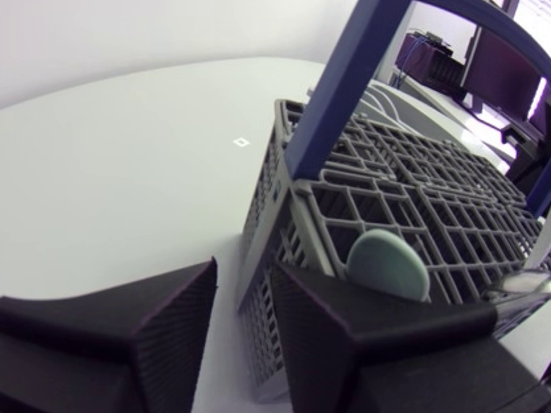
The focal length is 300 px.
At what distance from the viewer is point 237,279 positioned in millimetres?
215

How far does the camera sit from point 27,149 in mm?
235

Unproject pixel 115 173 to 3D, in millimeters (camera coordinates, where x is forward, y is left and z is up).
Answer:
(254, 151, 30)

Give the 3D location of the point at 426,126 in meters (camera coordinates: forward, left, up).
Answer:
(0.553, -0.318, 0.161)

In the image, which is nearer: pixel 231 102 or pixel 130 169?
pixel 130 169

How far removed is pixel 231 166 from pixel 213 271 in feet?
0.73

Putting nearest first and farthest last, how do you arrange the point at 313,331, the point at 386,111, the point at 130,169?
the point at 313,331
the point at 130,169
the point at 386,111

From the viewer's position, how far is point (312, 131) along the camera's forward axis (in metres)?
0.11

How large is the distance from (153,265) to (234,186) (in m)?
0.12

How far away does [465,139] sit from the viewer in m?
0.75

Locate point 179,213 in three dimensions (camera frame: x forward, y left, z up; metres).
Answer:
(0.245, 0.081, -0.006)

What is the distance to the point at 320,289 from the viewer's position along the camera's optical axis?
0.07 meters

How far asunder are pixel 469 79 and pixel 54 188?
1.42 metres

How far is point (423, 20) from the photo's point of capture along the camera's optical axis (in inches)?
54.92

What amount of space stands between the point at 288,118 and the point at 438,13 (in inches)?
76.04

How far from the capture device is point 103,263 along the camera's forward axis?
18.7 cm

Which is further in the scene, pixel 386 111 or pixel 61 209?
pixel 386 111

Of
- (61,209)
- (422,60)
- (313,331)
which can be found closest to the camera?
(313,331)

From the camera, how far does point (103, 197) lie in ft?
0.75

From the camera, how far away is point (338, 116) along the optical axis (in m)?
0.10

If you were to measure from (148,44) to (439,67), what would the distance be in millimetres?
1291

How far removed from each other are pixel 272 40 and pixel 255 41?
0.239 ft

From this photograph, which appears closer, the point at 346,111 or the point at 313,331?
the point at 313,331
